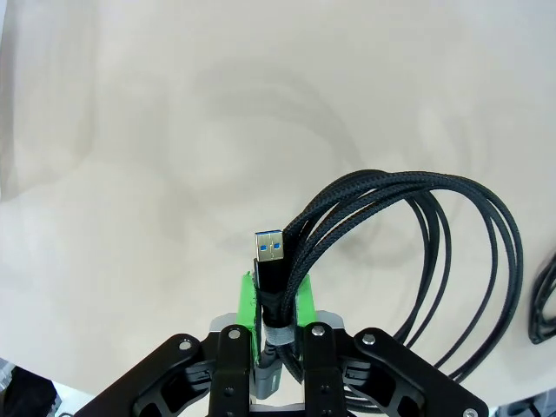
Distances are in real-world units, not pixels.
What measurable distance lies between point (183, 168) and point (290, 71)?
115 millimetres

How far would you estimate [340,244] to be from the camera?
26.3cm

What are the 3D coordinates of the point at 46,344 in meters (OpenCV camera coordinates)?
(-0.317, 0.179, 0.323)

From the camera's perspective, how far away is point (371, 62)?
0.721ft

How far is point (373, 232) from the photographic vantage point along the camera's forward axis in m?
0.26

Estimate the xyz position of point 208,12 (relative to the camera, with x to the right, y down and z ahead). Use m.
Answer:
(-0.054, -0.162, 0.212)

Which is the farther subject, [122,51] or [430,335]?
[430,335]

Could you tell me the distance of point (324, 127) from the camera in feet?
0.78

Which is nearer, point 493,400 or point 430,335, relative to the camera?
point 430,335

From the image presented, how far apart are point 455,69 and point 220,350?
266 millimetres

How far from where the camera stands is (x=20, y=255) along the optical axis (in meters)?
0.28

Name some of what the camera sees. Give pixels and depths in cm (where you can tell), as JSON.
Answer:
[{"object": "black braided USB cable", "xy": [486, 217]}, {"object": "blue-tongued plug", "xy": [269, 247], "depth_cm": 13.2}]

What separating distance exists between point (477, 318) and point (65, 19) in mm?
519

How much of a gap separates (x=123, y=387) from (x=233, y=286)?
20.1cm

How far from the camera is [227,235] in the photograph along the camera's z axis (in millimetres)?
265

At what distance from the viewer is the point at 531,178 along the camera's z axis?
0.24 m

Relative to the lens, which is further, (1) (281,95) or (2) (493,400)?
(2) (493,400)

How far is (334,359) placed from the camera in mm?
90
